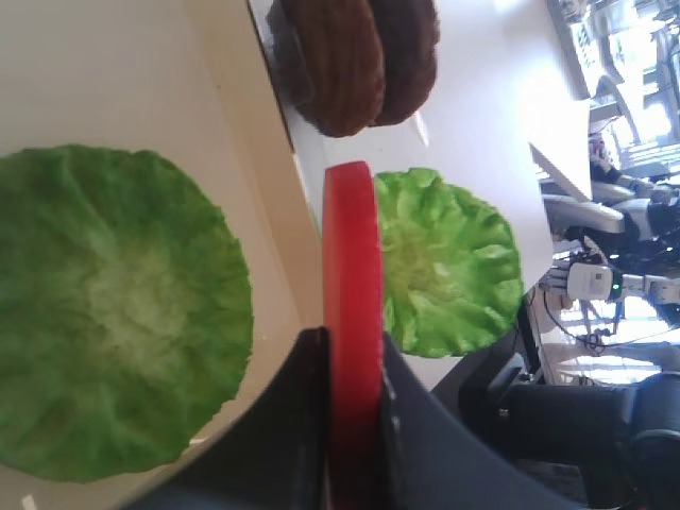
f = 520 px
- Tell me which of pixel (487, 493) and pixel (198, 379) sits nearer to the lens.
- Pixel (487, 493), it seems.
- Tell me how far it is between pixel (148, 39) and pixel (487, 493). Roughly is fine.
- 0.24 m or so.
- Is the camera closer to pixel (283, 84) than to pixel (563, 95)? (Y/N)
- Y
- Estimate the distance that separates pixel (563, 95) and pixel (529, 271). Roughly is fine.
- 0.57 m
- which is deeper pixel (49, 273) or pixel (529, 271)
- Farther: pixel (529, 271)
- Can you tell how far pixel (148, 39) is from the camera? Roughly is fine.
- Approximately 0.24 m.
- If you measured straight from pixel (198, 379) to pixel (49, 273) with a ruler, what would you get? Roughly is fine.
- Approximately 0.07 m.
